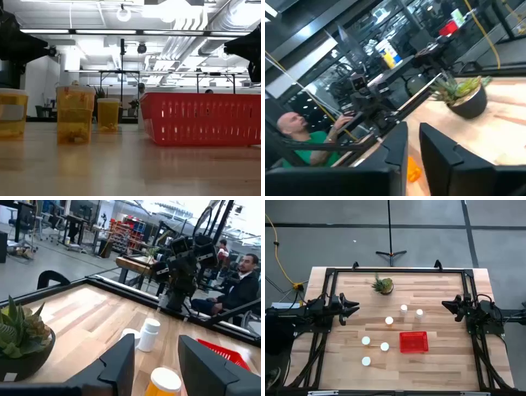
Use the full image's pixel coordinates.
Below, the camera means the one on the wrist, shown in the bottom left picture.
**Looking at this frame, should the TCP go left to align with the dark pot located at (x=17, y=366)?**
Yes

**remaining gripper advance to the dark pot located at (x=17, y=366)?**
11.2 cm

